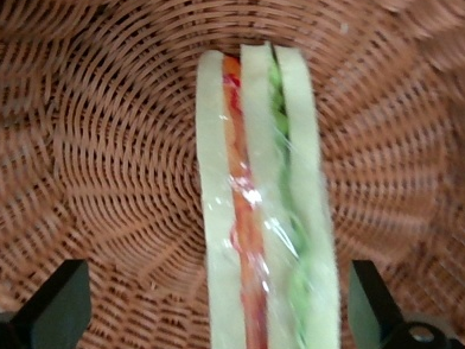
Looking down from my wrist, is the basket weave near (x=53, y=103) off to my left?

Yes.

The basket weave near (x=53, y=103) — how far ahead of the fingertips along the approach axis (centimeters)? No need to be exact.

9 centimeters.

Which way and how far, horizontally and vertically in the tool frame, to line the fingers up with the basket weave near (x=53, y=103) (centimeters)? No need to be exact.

10 centimeters to the left, 5 centimeters up.

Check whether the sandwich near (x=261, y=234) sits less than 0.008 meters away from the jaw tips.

No.

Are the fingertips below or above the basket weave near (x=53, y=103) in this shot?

Below.

